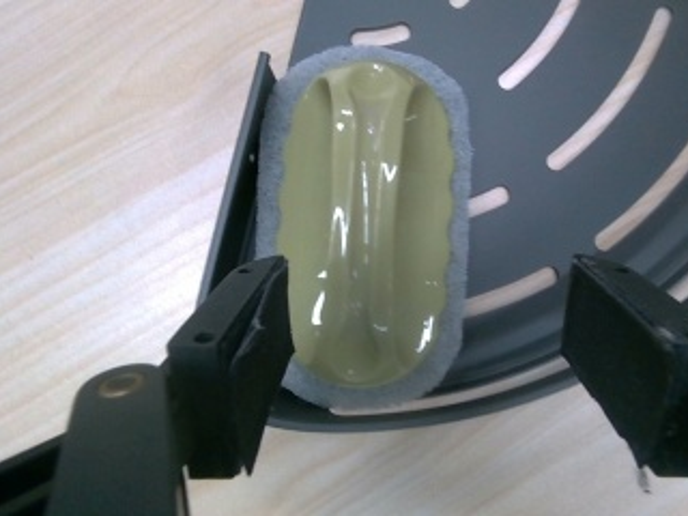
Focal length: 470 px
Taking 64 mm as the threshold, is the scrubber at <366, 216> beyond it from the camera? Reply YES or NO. YES.
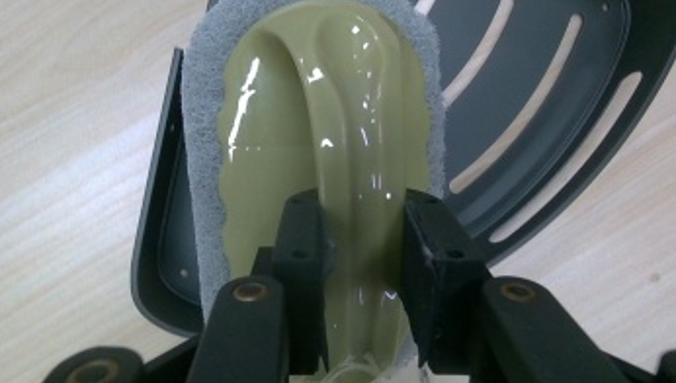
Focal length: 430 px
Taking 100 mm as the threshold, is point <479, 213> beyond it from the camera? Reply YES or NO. YES.
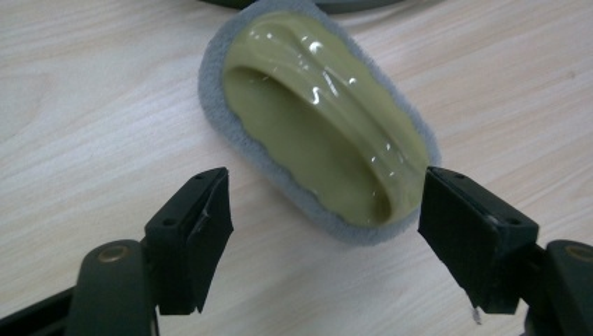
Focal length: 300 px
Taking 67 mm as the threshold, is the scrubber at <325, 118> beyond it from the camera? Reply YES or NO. YES.
